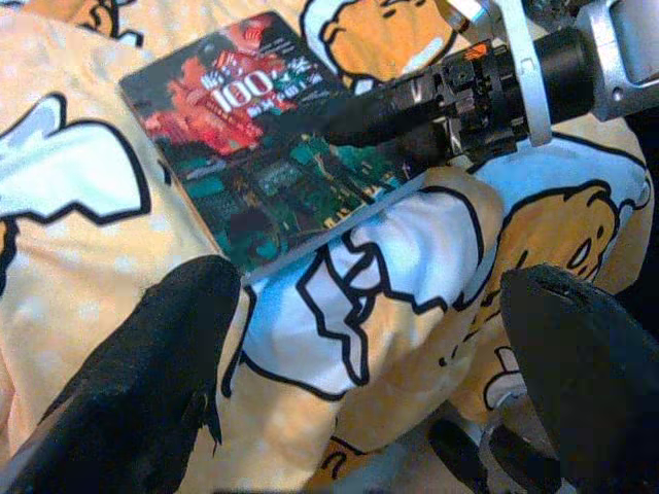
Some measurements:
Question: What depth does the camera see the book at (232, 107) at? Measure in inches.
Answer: 11.7 in

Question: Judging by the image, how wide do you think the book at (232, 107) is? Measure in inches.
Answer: 5.4 in

